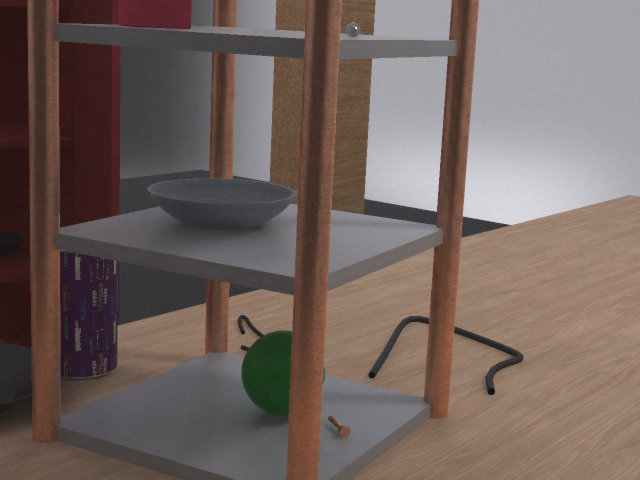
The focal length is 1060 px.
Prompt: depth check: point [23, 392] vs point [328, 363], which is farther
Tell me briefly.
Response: Point [328, 363] is farther.

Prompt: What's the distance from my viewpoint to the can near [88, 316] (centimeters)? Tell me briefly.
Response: About 91.7 centimeters.

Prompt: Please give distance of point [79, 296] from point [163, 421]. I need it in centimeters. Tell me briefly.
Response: My estimate is 15.6 centimeters.

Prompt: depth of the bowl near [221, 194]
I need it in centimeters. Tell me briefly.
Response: Roughly 87.6 centimeters.

